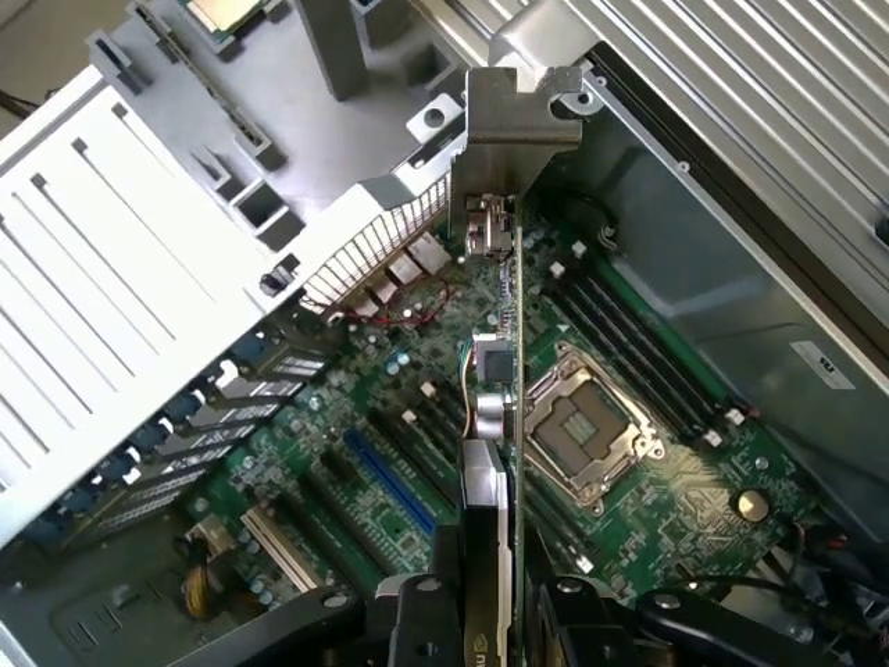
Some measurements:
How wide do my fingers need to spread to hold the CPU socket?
8.3 centimeters
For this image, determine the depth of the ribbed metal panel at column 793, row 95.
40.6 centimeters
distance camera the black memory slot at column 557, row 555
35.2 centimeters
